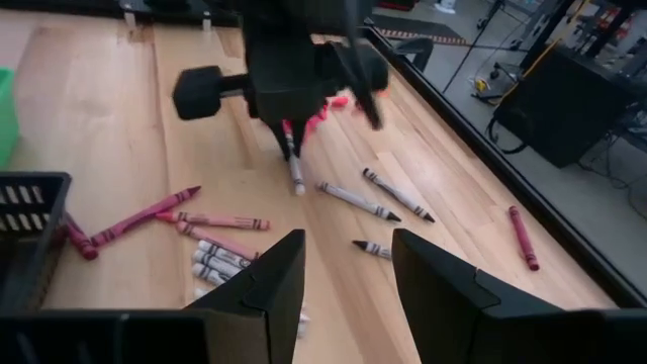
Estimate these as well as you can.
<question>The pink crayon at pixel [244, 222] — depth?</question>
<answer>28.1 centimetres</answer>
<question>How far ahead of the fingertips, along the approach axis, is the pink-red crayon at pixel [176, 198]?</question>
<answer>16.2 centimetres</answer>
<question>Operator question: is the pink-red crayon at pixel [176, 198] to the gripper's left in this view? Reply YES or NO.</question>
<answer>YES</answer>
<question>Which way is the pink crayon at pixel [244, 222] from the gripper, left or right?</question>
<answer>left</answer>
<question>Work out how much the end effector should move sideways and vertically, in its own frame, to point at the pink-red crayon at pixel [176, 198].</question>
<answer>left 13.6 centimetres, then down 5.5 centimetres</answer>
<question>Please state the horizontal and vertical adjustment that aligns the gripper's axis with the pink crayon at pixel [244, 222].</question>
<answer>left 7.8 centimetres, then down 7.5 centimetres</answer>
